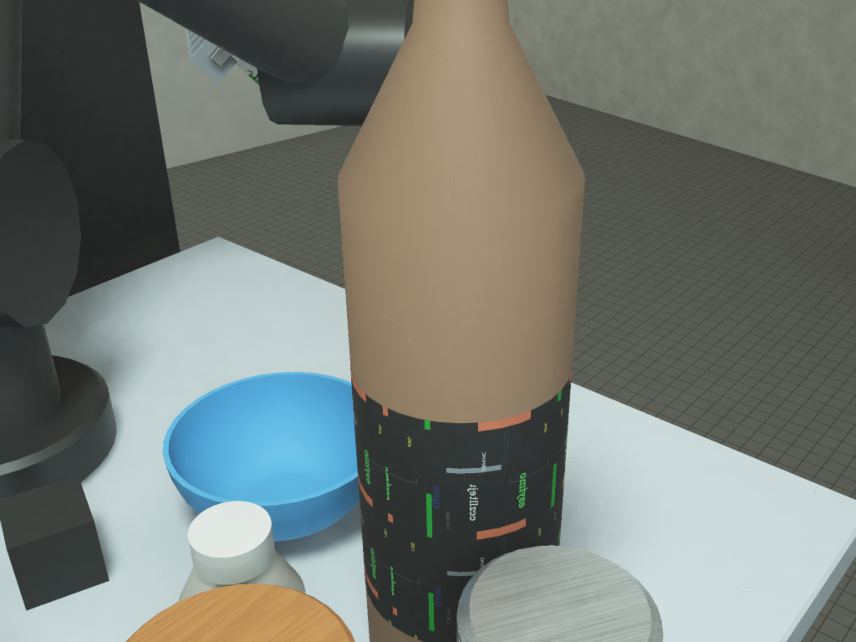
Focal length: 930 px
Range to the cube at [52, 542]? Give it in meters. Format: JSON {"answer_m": 0.453}
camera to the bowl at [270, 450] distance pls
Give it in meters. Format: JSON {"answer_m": 0.556}
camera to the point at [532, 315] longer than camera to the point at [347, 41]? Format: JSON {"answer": false}
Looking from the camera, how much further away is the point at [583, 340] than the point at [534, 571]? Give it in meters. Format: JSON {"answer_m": 2.010}
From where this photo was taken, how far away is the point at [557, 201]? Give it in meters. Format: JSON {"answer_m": 0.304}
